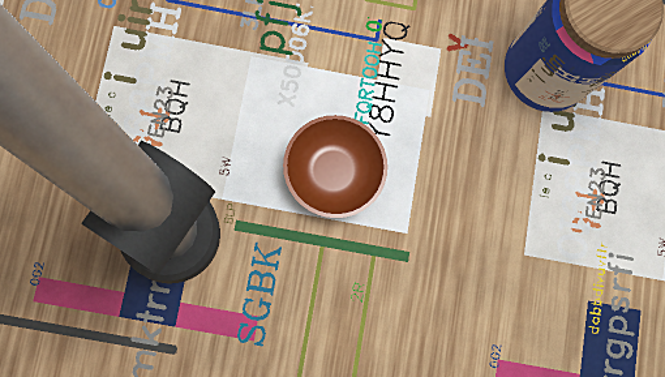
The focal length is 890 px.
[request] At what distance from the camera does the jar near x=584, y=34 appear?
[reply] 0.578 m
[request] At what distance from the camera does the bowl near x=335, y=166 appear?
[reply] 0.699 m
[request] At what distance from the camera does point x=321, y=63 appear?
[reply] 0.716 m
[request] At what distance from the camera does point x=192, y=255 appear?
[reply] 0.648 m
